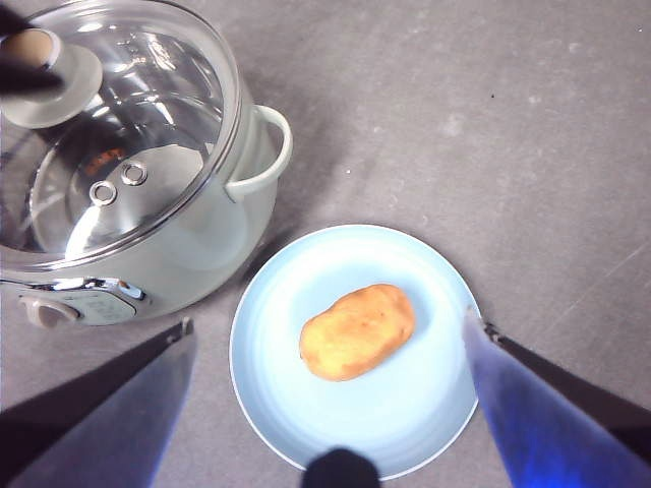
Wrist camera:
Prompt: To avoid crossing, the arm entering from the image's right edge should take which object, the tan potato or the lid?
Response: the tan potato

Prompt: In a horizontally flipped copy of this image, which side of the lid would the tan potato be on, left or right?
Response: left

